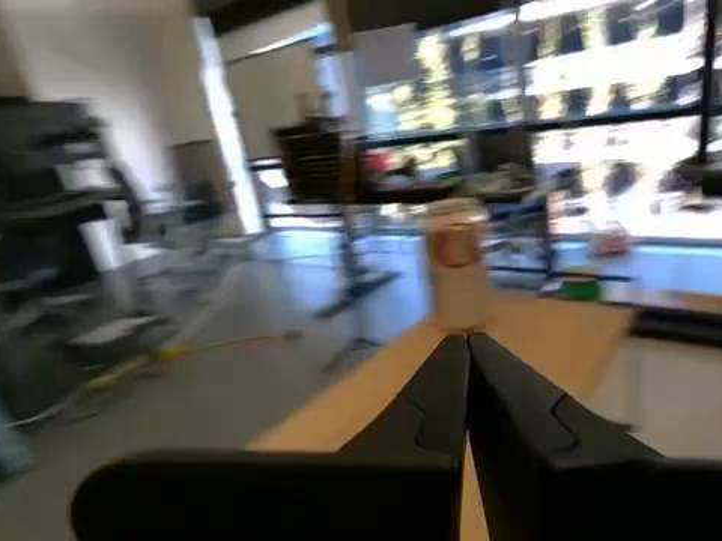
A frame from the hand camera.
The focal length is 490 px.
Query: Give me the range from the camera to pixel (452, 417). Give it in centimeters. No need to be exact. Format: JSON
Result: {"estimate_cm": 7}
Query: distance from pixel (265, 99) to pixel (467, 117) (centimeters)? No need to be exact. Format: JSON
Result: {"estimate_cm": 181}
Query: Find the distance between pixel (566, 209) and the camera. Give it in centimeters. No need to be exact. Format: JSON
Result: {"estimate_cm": 313}
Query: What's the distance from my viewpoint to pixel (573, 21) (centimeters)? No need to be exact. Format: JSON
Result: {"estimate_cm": 279}
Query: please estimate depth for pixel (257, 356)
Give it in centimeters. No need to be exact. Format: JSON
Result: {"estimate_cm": 266}
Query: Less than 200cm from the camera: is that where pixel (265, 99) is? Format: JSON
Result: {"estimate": false}
